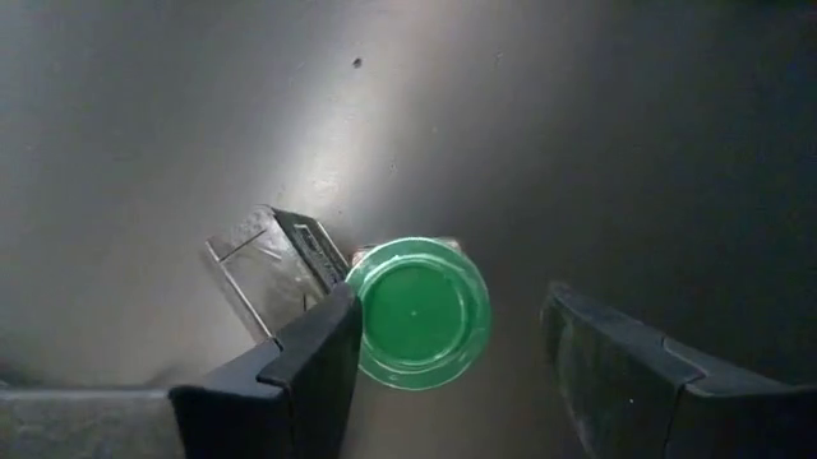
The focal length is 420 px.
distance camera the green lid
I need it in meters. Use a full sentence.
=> The depth of the green lid is 0.111 m.
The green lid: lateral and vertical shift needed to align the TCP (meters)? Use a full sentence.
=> The horizontal and vertical correction to target the green lid is 0.009 m to the left and 0.005 m up.
